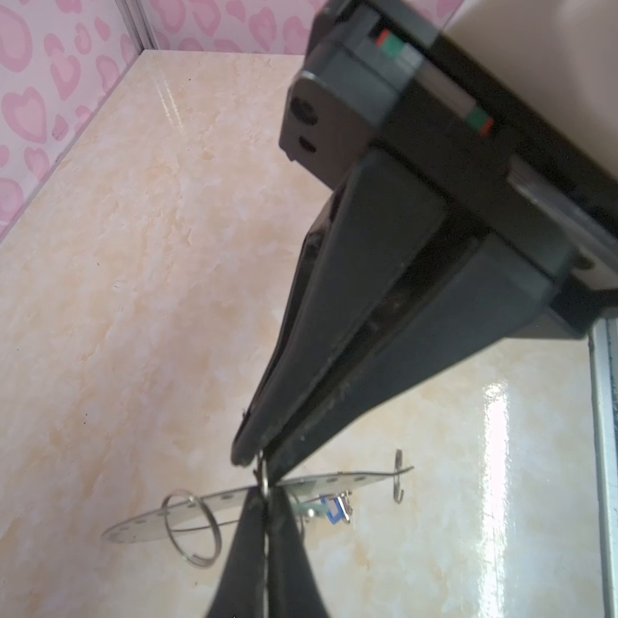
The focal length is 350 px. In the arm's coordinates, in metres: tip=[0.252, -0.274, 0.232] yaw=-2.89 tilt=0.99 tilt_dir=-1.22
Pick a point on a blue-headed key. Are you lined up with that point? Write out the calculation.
Blue-headed key: at (335, 508)
Spot straight below the gripper: (308, 511)
Offset right in the image ≈ 0.023 m
Offset up in the image ≈ 0.001 m
Image right, in the arm's axes = (cos(yaw), sin(yaw)) = (cos(-2.89), sin(-2.89)) = (-0.969, -0.249)
Image up, in the arm's axes = (-sin(yaw), cos(yaw)) = (0.249, -0.969)
Move = offset right × image right + offset up × image up = 0.023 × (-0.969, -0.249) + 0.001 × (0.249, -0.969) = (-0.022, -0.007) m
Target = tip + move = (0.252, -0.274) + (-0.022, -0.007) = (0.230, -0.281) m
Length of the move = √((-0.022)² + (-0.007)²) = 0.023 m
Lined up (within 0.02 m)? 0.023 ≥ 0.02, so no
